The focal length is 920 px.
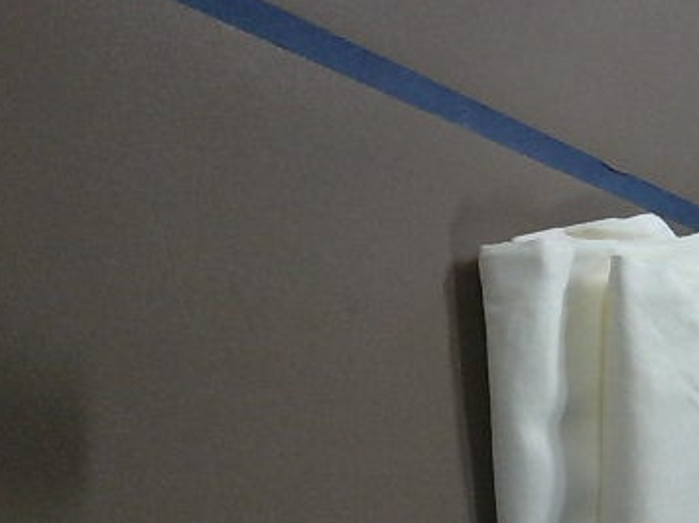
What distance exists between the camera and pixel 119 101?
0.683 ft

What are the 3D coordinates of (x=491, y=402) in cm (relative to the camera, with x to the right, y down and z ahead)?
(4.2, 4.1, 26.9)

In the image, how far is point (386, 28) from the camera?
25.6 centimetres

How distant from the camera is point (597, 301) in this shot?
263 millimetres

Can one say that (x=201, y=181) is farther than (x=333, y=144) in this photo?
No

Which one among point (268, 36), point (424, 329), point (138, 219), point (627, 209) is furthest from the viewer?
point (627, 209)

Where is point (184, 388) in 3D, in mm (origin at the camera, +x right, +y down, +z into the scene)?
(-38, 29, 213)

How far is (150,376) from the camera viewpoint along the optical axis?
0.208m

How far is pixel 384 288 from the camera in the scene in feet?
0.816

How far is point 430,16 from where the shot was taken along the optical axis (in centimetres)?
26.6

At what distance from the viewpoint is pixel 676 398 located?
26.3 centimetres

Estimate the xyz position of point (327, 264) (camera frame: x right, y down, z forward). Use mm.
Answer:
(-6, 1, 238)

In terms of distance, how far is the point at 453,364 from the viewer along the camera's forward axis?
26.2 cm

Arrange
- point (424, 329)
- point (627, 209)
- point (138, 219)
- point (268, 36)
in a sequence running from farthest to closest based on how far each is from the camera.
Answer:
point (627, 209)
point (424, 329)
point (268, 36)
point (138, 219)

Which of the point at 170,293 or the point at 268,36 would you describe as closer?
the point at 170,293

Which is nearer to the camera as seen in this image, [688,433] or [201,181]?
[201,181]

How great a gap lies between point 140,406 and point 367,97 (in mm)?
102

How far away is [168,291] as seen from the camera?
0.696 feet

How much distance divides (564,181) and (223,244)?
5.02 inches

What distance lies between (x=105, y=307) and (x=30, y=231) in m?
0.023

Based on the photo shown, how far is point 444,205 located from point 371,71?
0.144 ft

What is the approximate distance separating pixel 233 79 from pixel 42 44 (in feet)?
0.150

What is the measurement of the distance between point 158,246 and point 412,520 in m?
0.102
